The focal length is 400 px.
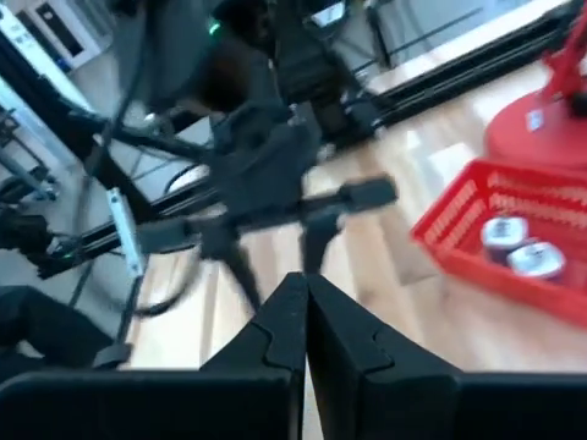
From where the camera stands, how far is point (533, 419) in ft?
0.123

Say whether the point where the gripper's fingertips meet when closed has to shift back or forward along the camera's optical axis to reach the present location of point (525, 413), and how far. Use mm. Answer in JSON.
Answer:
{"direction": "back", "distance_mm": 72}

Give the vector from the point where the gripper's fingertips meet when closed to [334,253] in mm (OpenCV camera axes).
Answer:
(44, 20, 359)

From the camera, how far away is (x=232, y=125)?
0.830 feet

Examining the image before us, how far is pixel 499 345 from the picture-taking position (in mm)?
321

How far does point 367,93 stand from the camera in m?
0.610

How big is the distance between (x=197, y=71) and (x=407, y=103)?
454 millimetres

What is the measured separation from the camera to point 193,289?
1.754 feet

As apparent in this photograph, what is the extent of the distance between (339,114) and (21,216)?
581 millimetres

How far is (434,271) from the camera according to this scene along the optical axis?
0.392m

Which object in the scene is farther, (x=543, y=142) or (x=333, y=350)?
(x=543, y=142)

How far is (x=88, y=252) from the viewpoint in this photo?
72.3 centimetres

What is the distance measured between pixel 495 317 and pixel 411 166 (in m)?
0.235

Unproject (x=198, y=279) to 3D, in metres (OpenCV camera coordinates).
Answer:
(-0.133, 0.083, 0.546)

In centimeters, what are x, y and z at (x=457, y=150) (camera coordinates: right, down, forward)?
(20.1, -8.5, 50.0)

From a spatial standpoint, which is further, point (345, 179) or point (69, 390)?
point (345, 179)

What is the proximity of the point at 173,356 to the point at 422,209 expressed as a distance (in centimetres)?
33.7

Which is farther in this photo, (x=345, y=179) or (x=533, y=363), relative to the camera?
(x=345, y=179)

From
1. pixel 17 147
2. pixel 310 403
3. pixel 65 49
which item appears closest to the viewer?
pixel 310 403

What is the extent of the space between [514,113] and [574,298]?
0.870ft

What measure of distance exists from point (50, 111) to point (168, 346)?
1.220ft

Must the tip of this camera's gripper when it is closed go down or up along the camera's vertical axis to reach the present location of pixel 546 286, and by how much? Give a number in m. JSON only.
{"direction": "down", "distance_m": 0.027}

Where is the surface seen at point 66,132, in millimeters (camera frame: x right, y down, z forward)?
(-336, -130, 565)

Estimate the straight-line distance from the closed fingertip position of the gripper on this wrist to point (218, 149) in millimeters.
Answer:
178

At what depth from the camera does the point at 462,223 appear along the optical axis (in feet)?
1.271

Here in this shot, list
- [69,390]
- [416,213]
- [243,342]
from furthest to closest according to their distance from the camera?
[416,213] > [243,342] > [69,390]

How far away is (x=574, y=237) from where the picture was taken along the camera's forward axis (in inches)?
13.88
